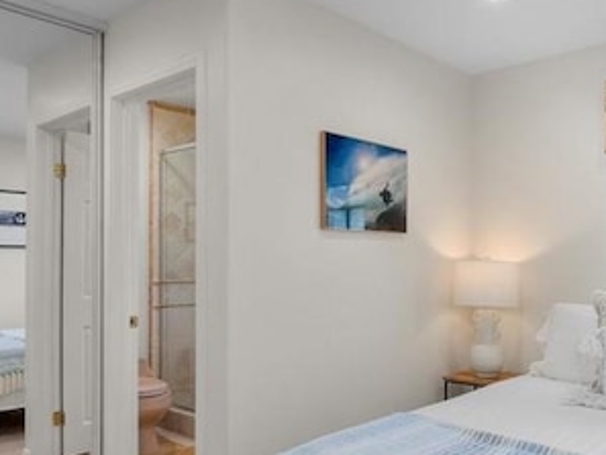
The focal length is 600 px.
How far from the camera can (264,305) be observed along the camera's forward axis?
2.71m

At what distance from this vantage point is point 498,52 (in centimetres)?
352

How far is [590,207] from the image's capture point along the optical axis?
3.25m

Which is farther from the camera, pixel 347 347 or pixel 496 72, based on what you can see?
pixel 496 72

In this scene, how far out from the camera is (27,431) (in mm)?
3447

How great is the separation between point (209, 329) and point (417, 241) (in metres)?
1.41

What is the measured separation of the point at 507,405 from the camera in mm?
2411

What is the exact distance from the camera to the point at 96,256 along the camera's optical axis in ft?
11.4

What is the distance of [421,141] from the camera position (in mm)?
3588

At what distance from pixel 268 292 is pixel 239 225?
33 centimetres

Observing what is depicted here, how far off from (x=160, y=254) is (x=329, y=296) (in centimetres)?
214

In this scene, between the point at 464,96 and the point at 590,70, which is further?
the point at 464,96

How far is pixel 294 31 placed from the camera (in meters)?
2.94

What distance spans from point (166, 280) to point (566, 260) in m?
2.92

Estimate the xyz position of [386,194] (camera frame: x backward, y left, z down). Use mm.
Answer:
(-3318, -480, -175)

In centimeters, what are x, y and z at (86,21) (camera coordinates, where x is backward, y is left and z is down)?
(-344, 105, -103)

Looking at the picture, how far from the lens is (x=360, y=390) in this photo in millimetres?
3115

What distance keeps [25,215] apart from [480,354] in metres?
2.55

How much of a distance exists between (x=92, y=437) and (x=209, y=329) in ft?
3.97

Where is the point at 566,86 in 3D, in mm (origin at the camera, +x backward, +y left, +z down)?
(-3422, -1574, -842)
